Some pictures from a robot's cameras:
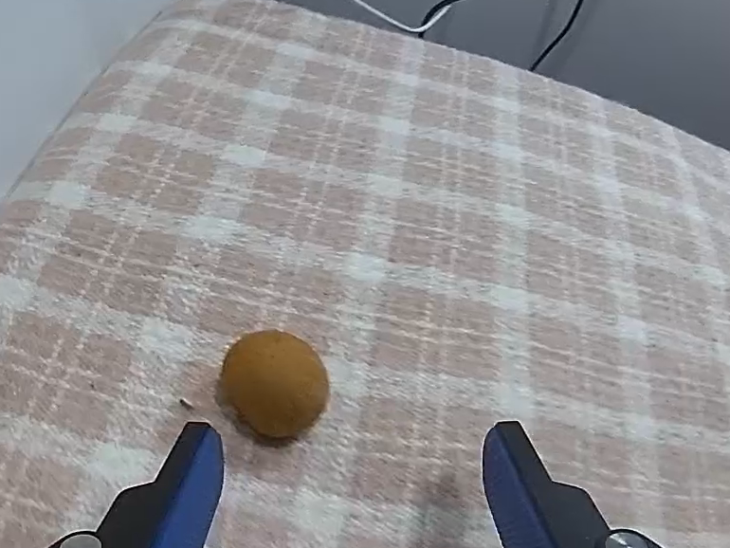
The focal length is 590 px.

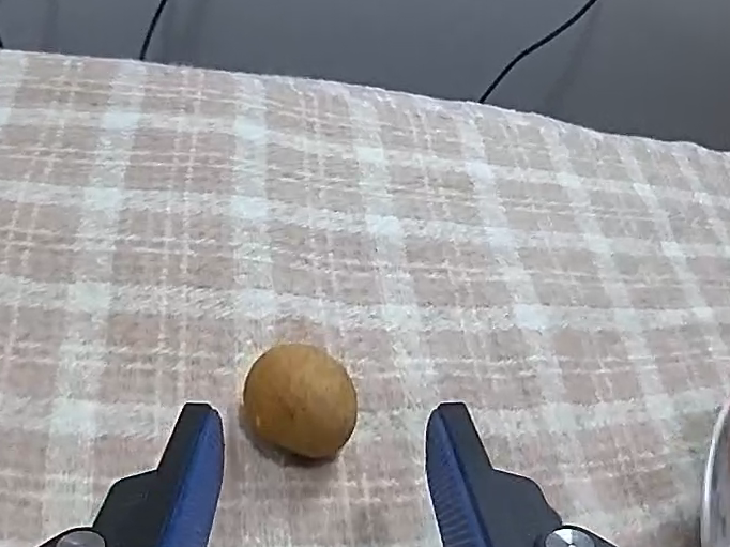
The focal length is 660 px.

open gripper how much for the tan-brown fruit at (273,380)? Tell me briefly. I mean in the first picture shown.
Edge to edge, the tan-brown fruit at (273,380) spans 0.027 m.

